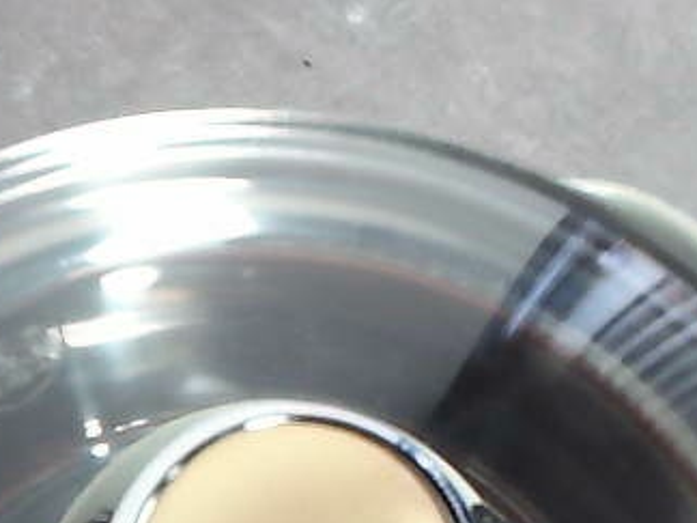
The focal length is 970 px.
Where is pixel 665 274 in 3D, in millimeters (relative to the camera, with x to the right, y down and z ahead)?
(59, 3, 187)

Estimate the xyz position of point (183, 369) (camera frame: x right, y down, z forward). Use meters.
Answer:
(-0.033, 0.021, 0.191)

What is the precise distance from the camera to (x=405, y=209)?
194mm

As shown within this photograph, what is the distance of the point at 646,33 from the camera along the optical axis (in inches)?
19.06

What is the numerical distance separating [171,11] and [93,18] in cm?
3.5

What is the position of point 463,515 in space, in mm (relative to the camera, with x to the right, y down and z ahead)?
(13, 30, 113)

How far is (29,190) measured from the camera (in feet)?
0.608

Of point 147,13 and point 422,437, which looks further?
point 147,13

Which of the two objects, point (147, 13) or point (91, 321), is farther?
point (147, 13)

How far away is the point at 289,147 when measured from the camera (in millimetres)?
196

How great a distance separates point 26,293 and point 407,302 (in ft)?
0.241

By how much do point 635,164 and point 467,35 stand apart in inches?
3.93

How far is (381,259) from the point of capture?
0.633ft

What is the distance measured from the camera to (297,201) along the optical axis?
0.194 meters

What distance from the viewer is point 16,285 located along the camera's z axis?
0.600ft

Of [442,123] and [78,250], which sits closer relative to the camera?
[78,250]

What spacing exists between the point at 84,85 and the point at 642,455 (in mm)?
320

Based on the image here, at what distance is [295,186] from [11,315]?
60 mm

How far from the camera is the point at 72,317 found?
7.33 inches

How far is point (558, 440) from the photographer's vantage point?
7.33 inches
